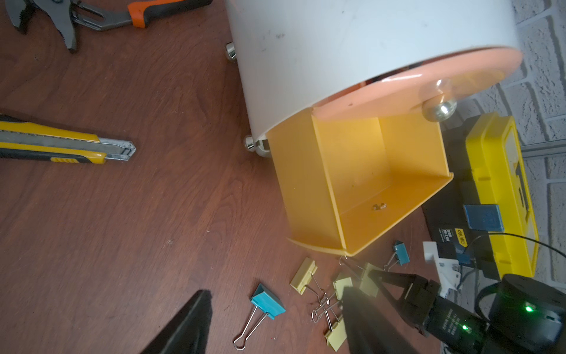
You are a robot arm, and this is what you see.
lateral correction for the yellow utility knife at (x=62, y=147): left
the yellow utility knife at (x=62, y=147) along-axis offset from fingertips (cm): 11.9
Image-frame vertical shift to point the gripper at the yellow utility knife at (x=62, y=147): up
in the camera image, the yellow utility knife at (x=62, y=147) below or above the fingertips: above
